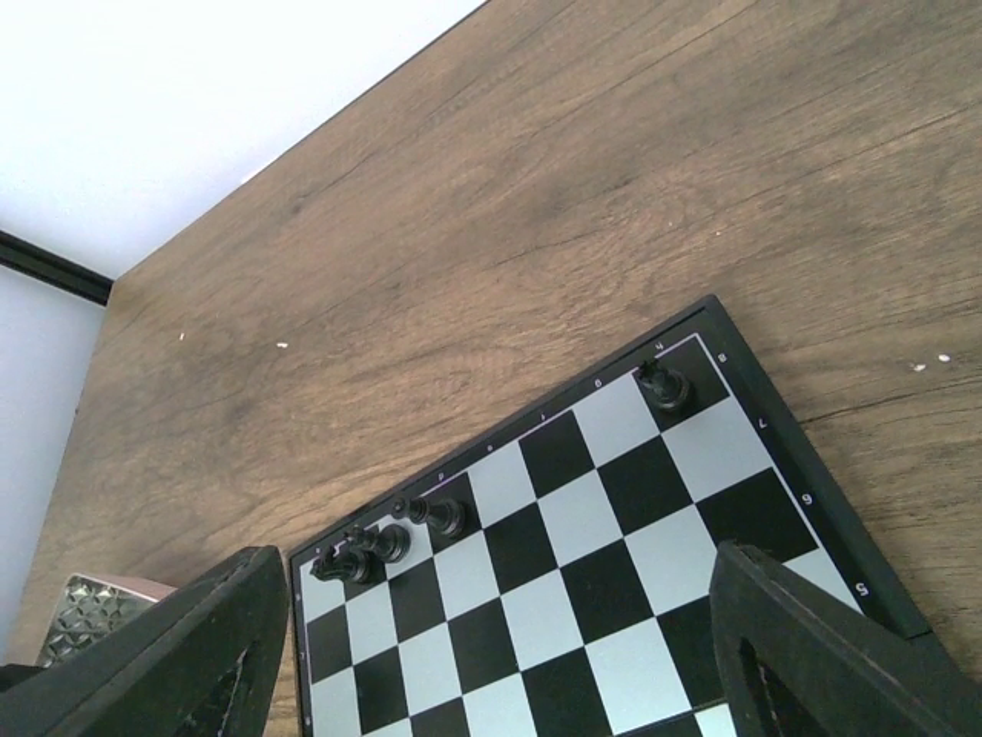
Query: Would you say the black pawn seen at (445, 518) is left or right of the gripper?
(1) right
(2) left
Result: (2) left
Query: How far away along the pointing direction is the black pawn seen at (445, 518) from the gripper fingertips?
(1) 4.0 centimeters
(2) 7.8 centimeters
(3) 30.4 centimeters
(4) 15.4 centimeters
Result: (4) 15.4 centimeters
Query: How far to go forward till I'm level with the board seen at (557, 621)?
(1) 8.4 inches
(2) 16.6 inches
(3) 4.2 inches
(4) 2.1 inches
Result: (3) 4.2 inches
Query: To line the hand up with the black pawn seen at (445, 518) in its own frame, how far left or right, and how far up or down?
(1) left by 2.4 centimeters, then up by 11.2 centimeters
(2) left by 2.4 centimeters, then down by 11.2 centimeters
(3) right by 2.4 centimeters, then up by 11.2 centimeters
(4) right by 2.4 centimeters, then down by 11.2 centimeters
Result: (2) left by 2.4 centimeters, then down by 11.2 centimeters
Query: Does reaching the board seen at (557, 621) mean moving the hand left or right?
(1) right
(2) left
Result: (1) right
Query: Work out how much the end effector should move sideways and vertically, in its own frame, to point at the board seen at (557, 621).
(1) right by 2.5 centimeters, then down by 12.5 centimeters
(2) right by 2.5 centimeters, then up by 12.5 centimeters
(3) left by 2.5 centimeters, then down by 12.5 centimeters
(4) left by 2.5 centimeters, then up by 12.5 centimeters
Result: (1) right by 2.5 centimeters, then down by 12.5 centimeters
